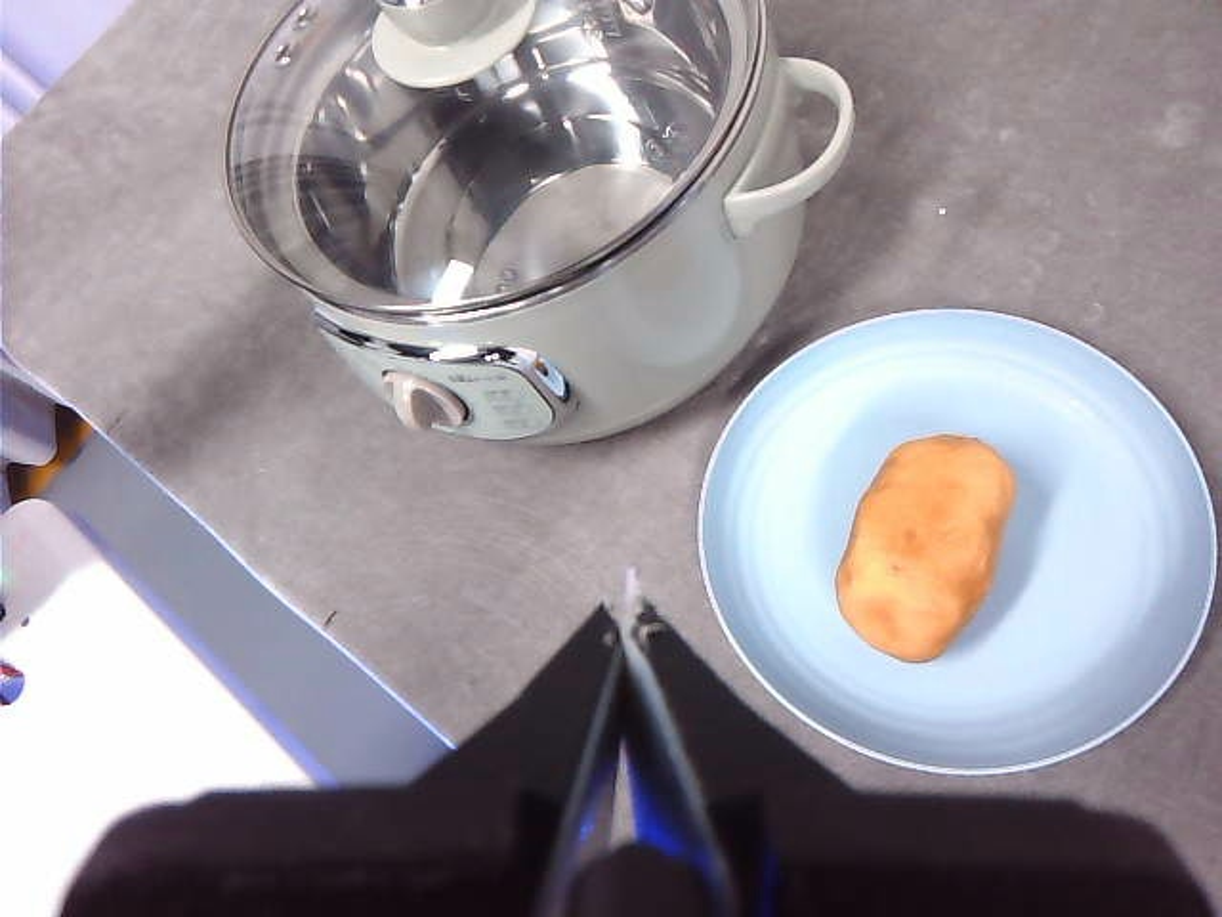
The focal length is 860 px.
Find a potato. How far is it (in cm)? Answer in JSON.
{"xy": [913, 577], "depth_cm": 32.1}
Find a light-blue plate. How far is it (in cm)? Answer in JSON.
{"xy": [1089, 625], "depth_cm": 34.5}
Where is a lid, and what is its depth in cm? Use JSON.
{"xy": [482, 191], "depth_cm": 47.5}
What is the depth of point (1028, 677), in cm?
34.3
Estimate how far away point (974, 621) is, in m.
0.357
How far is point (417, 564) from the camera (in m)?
0.446
